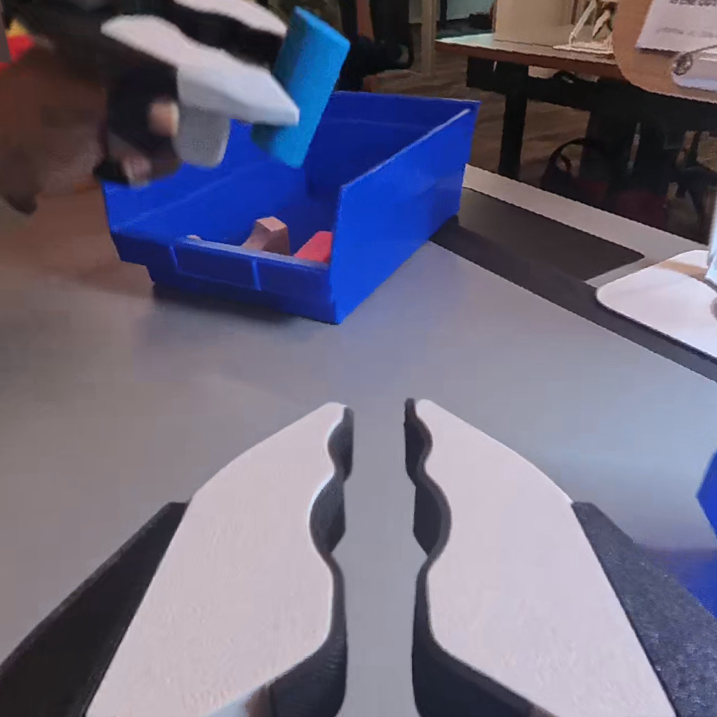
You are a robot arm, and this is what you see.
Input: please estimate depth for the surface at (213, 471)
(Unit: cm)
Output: 31.2 cm or so.
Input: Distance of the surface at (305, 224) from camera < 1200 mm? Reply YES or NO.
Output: YES
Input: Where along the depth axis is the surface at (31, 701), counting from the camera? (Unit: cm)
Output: 6.1 cm or so.
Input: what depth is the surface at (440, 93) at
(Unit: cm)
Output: Maybe 508.7 cm.
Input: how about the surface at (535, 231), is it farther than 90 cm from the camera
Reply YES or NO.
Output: NO
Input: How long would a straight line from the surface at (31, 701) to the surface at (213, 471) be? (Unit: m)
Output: It comes to 0.256 m.
